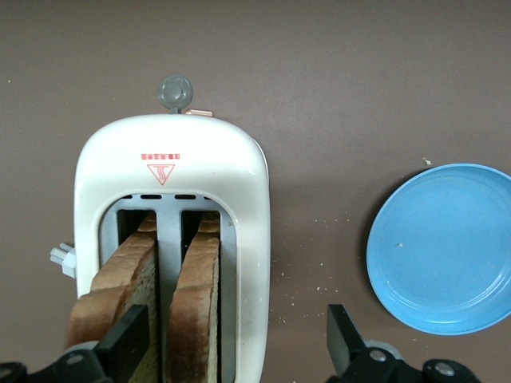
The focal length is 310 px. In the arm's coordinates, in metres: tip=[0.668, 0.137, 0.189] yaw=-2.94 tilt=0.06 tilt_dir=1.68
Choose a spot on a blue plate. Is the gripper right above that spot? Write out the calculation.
Blue plate: pixel (439, 246)
Spot straight below the gripper: (243, 281)
Gap right in the image ≈ 0.221 m
Gap up in the image ≈ -0.033 m, ignoring height (the point only appears above the landing spot because of the viewpoint)
Image right, in the arm's axes = (cos(yaw), sin(yaw)) = (cos(-2.94), sin(-2.94)) = (-0.980, -0.200)
Image up, in the arm's axes = (-sin(yaw), cos(yaw)) = (0.200, -0.980)
Move = gap right × image right + gap up × image up = 0.221 × (-0.980, -0.200) + (-0.033) × (0.200, -0.980) = (-0.223, -0.012) m
New position = tip + move = (0.668, 0.137) + (-0.223, -0.012) = (0.445, 0.125) m
Distance to move = √((-0.223)² + (-0.012)²) = 0.223 m
Lined up (within 0.02 m)? 0.223 ≥ 0.02, so no
